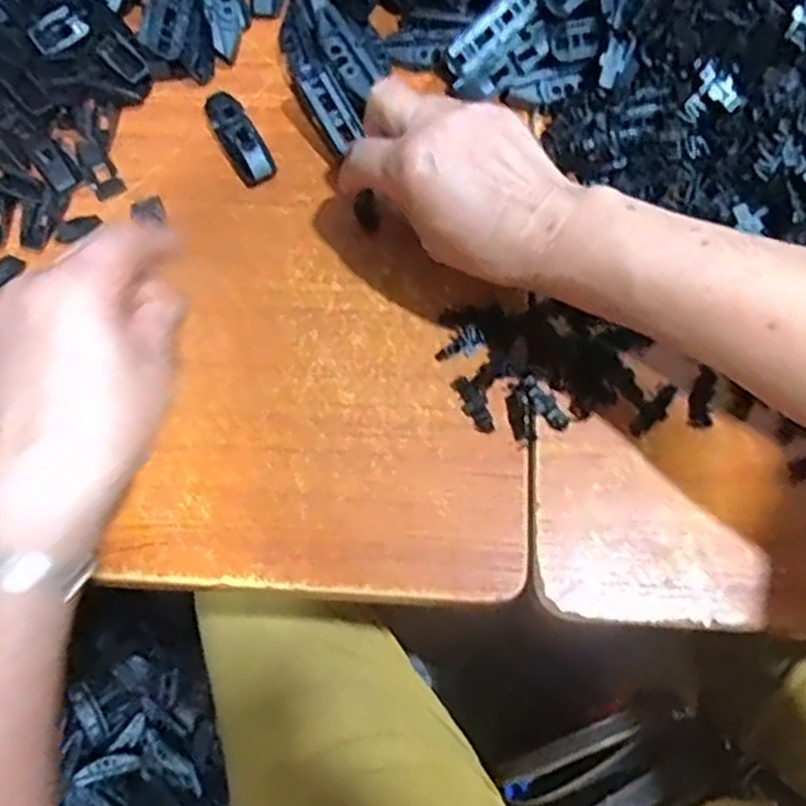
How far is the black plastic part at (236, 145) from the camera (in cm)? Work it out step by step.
Opposite edges: (215, 92), (264, 182)
True span: about 6.3 cm
Apparent span = sqrt((264 - 215)^2 + (182 - 92)^2) = 102 px
Focal length: about 760 px
Depth = focal length * true span / apparent span = 760 * 6.3 / 102 = 46.9 cm
